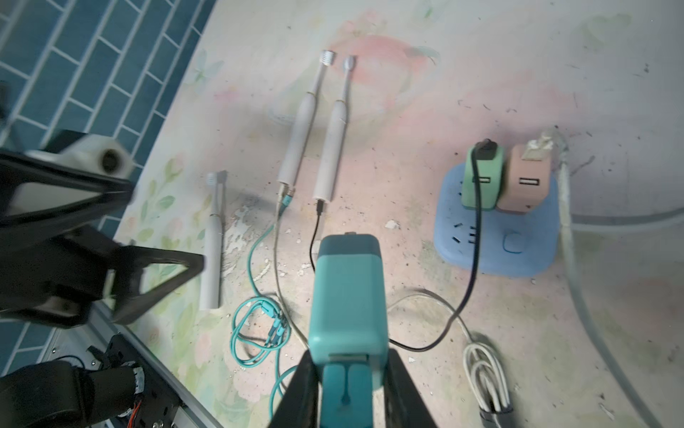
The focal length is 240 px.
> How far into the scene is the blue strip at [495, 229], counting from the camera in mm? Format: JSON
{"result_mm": 216}
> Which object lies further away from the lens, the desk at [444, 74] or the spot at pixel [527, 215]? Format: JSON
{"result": "desk at [444, 74]"}
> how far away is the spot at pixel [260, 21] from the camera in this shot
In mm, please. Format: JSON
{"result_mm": 490}
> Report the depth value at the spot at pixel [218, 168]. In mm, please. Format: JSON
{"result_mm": 434}
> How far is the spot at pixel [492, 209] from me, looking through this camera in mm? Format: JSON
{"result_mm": 218}
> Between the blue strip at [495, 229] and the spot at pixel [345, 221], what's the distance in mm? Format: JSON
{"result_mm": 165}
